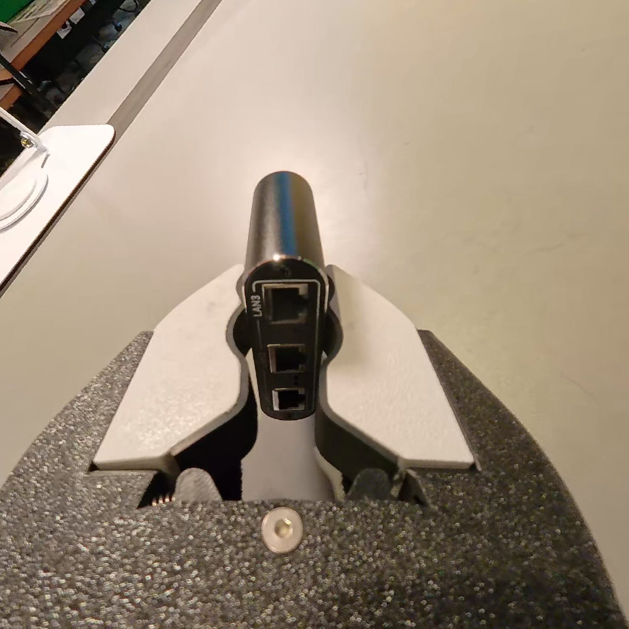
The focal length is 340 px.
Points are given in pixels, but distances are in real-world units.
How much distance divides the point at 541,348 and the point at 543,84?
6.18 inches

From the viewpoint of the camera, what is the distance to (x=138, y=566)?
46mm

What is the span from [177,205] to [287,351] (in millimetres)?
210

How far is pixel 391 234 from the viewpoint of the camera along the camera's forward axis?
0.615 feet

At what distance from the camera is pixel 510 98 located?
0.201 meters

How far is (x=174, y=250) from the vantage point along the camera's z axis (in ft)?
0.773

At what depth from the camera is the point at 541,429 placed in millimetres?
135

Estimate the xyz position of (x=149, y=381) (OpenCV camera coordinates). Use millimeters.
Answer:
(-38, 15, 76)

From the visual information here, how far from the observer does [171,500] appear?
65 mm

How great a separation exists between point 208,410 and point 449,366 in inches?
2.26

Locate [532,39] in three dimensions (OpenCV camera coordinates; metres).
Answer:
(0.132, -0.171, 0.214)

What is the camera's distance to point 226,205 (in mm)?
238

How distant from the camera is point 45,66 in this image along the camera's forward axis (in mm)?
1228

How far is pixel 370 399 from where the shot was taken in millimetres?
77

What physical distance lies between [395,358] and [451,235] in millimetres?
113

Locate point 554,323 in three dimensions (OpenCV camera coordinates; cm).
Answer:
(9.6, 0.2, 14.8)

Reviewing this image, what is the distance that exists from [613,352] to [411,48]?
0.238m

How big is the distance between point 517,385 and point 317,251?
105 millimetres
